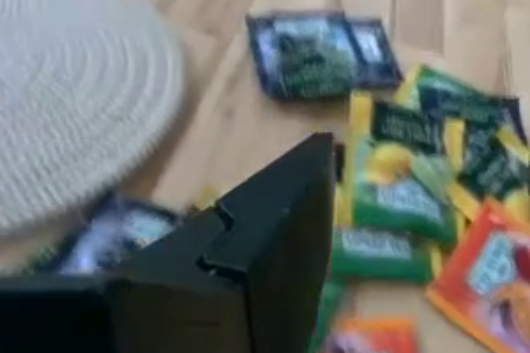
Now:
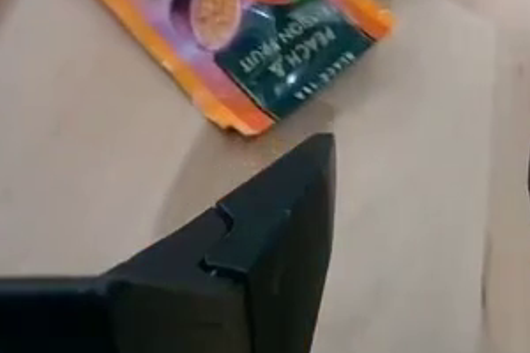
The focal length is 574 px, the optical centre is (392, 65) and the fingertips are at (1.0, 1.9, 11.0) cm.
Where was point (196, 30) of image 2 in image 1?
[521, 334]
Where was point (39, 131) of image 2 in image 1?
out of view
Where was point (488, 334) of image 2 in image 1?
out of view
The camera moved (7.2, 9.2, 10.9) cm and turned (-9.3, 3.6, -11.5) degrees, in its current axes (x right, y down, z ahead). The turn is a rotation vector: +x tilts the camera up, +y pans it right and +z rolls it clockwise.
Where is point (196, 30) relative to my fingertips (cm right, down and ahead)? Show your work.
Same point in image 1: (521, 334)
Lens distortion: small
Corrected for the turn = (521, 334) rotated by (9.3, -3.6, 11.5) degrees = (434, 241)
Shift in x = 434 - 196 = 238 px
Pixels from centre = 434 - 392 = 42 px
Depth = (focal length * move right - pixels from centre * move ahead) / shift = (574 * 7.2 - 42 * 10.9) / 238 = (4132.8 - 457.8) / 238 = 3675 / 238 = 15.4 cm
Right of the camera = (x - centre x) * depth / focal length = (196 - 392) * 15.4 / 574 = -5.3 cm
Down from the camera = (y - centre y) * depth / focal length = (30 - 65) * 15.4 / 574 = -0.9 cm
From the fingertips = (right, down, depth) - fingertips = (-5.3, -0.9, 15.4) - (1.0, 1.9, 11.0) = (-6.3, -2.8, 4.4) cm
If I closed now, would that point be between the fingertips? no
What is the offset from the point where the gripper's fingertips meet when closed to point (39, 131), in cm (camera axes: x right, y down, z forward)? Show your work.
Same point in image 1: out of view, so can't triangulate
Depth by eye: about 12.2 cm
Right of the camera = (x - centre x) * depth / focal length = (39 - 392) * 12.2 / 574 = -7.5 cm
Down from the camera = (y - centre y) * depth / focal length = (131 - 65) * 12.2 / 574 = 1.4 cm
From the fingertips = (right, down, depth) - fingertips = (-7.5, 1.4, 12.2) - (1.0, 1.9, 11.0) = (-8.5, -0.5, 1.2) cm
If I closed now, would that point be between the fingertips? no
